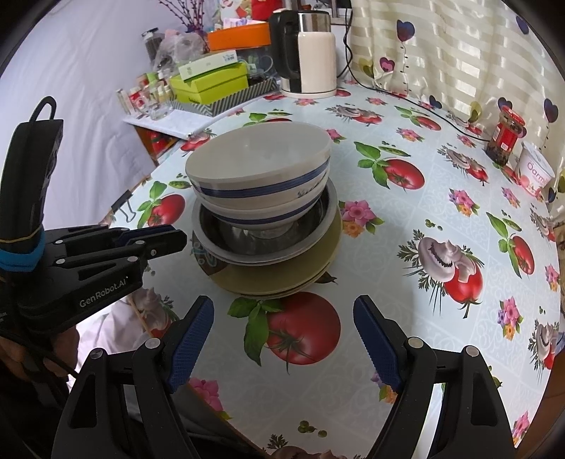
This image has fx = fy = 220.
Query: Depth estimate for pixel (347,168), please. [millimeters]
Result: 283
Query: what's the real distance pixel (436,327) to pixel (408,330)
[millimeters]
Result: 33
Query: What's the distance from my viewpoint to pixel (428,261) (millimeters)?
Result: 196
Query: Pixel (371,314) and pixel (436,327): which of them is farther from the lens?
Result: pixel (436,327)
Query: Which lies at a shorter distance from the camera: pixel (408,330) or pixel (224,293)?
Result: pixel (408,330)
